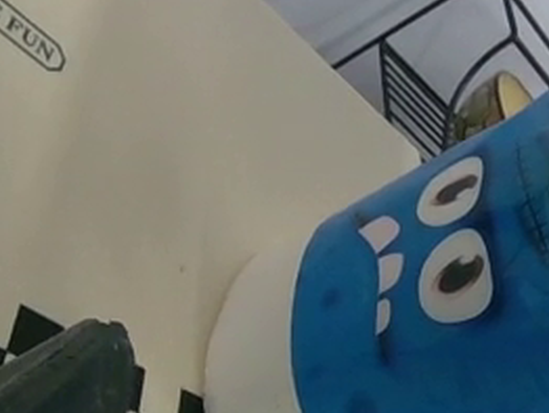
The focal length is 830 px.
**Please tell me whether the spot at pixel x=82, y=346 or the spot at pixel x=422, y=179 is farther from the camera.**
the spot at pixel x=422, y=179

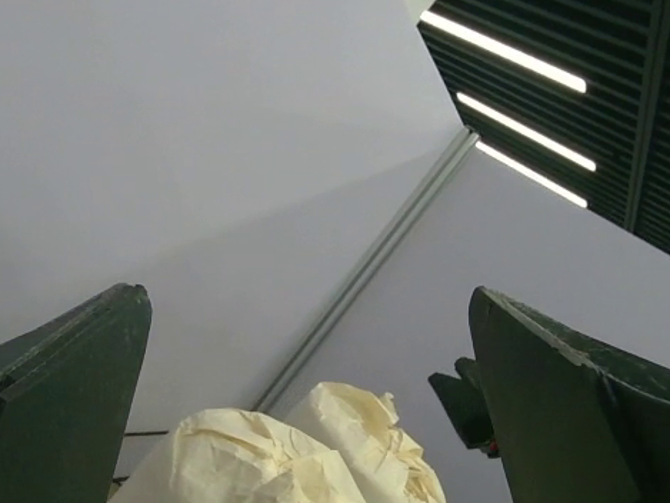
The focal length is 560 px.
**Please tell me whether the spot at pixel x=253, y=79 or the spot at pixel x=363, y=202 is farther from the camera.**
the spot at pixel x=363, y=202

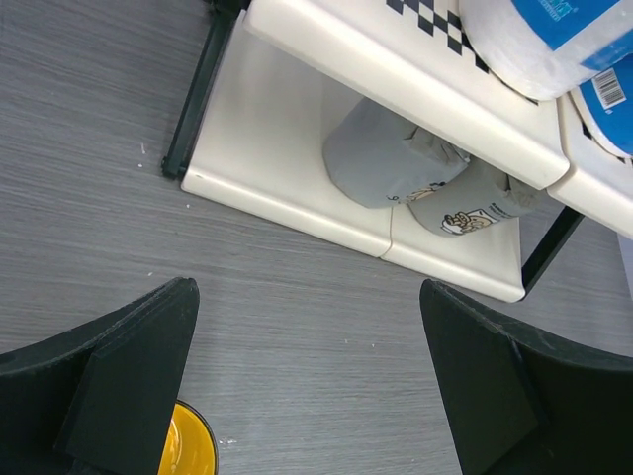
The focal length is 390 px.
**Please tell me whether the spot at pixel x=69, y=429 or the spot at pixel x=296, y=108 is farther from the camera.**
the spot at pixel x=296, y=108

